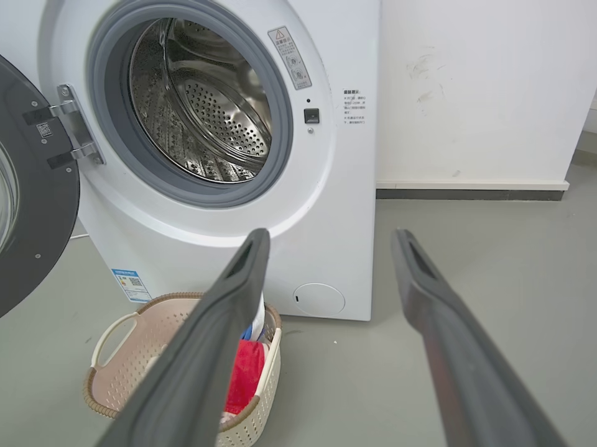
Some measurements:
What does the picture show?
A gripper's view of an open white washing machine with a laundry basket on the floor in front of it.

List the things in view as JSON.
["washing machine", "open round door", "metal drum", "laundry basket", "red cloth", "gripper fingers", "grey floor", "white wall or panel"]

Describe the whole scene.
A white front-loading washing machine stands on a grey floor with its round door open, showing an empty-looking metal drum. In front of it is a pale pink basket with brown trim holding some cloth, including a red piece. Two grey gripper fingers reach in from the bottom, and a white wall or panel is at the right.

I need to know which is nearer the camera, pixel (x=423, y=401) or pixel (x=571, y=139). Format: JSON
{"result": "pixel (x=423, y=401)"}

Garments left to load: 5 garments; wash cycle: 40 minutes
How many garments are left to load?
5 garments

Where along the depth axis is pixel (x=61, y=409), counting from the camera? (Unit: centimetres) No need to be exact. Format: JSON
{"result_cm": 63}

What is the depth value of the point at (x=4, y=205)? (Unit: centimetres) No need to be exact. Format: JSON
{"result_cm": 48}

